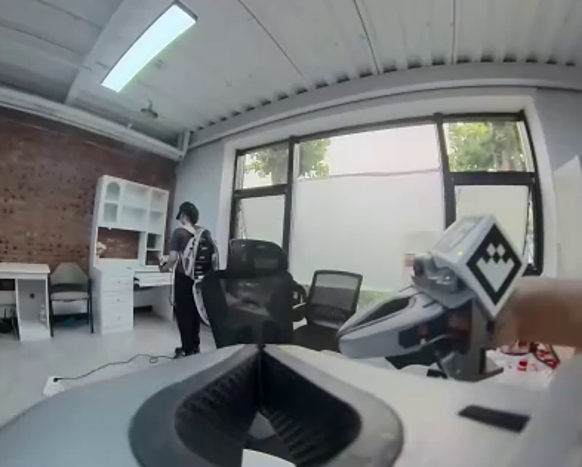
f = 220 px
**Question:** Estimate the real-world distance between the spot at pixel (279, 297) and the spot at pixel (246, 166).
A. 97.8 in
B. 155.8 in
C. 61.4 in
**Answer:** A. 97.8 in

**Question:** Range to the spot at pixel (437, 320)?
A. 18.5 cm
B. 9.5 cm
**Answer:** A. 18.5 cm

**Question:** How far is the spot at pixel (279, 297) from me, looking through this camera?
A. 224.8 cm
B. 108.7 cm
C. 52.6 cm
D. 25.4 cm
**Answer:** B. 108.7 cm

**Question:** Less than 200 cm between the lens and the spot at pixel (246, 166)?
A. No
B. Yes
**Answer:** A. No

